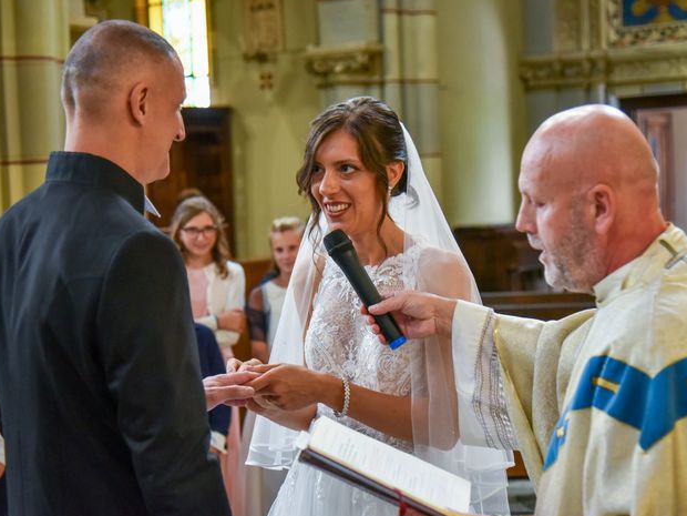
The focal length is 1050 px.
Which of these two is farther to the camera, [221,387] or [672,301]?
[221,387]

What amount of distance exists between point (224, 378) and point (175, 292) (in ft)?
2.23

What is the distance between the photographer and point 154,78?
6.40ft

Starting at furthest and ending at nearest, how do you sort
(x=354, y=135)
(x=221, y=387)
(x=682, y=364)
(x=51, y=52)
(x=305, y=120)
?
(x=305, y=120) > (x=51, y=52) > (x=354, y=135) > (x=221, y=387) > (x=682, y=364)

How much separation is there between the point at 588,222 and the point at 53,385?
0.98 meters

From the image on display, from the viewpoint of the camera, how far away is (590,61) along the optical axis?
11.3 meters

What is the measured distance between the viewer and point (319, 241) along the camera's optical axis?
3162 millimetres

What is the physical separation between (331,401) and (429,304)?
0.37 meters

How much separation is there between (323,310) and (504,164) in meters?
8.64

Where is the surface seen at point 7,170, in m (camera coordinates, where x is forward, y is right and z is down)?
(5.62, -1.80, -0.47)

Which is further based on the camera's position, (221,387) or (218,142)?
(218,142)

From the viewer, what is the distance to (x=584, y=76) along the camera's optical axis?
1140 centimetres

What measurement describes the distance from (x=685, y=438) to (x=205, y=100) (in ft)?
31.2

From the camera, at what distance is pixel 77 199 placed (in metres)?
1.90

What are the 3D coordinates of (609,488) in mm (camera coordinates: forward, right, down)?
(1715, 435, 376)

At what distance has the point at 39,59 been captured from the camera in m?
5.66

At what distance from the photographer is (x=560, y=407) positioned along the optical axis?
206 centimetres

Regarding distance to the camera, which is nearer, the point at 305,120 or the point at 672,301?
the point at 672,301

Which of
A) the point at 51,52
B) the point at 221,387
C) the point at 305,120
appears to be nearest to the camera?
the point at 221,387

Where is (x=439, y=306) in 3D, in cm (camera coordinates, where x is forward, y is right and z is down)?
(259, 24, 12)

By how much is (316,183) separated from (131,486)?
1255 millimetres

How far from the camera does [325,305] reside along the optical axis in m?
3.03

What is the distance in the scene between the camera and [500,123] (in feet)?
37.0
